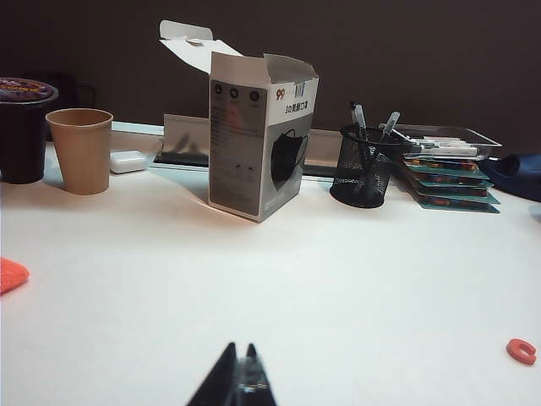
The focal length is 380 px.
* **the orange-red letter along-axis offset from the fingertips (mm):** 172
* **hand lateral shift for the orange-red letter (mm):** right by 224
